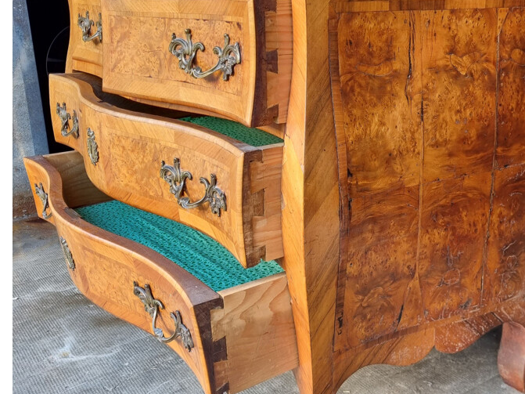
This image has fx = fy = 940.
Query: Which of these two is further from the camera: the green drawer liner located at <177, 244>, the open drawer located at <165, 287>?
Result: The green drawer liner, I'd say.
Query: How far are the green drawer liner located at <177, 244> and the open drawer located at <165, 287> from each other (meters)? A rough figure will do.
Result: The distance is about 0.3 m.
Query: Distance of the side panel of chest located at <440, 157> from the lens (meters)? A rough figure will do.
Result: Approximately 1.6 m.
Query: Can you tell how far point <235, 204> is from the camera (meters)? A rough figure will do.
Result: It's 1.5 m away.
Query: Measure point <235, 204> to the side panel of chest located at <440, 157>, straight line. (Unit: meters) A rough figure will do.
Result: Best guess: 0.4 m.
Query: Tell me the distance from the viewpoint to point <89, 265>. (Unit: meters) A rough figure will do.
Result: Maybe 1.7 m.
